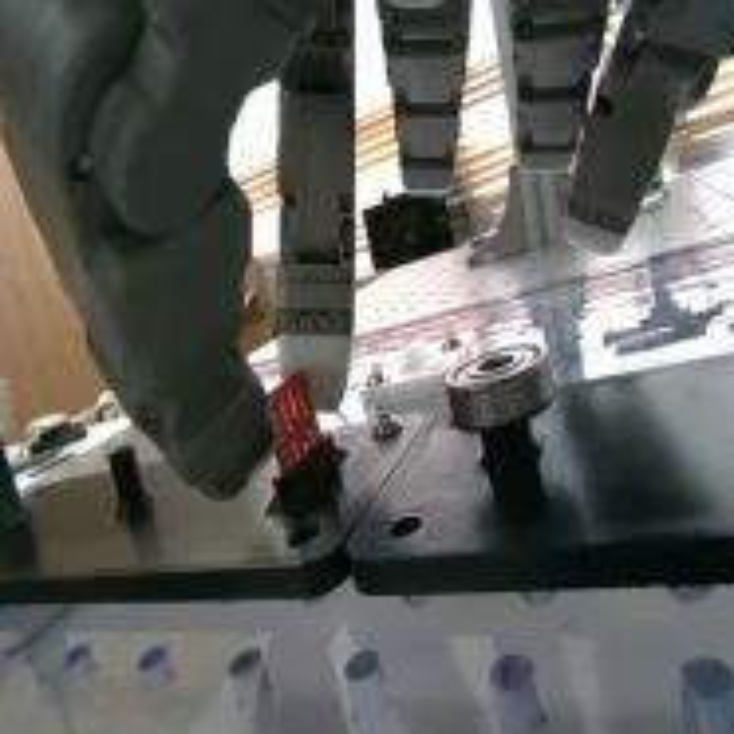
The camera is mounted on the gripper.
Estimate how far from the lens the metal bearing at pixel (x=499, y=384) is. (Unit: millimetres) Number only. 109
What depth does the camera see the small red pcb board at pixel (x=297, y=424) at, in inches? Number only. 5.7
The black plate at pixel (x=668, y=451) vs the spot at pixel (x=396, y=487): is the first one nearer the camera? Yes
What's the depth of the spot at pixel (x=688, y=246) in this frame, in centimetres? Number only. 28.9
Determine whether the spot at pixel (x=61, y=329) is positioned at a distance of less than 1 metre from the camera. No
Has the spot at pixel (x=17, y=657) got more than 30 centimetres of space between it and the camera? No
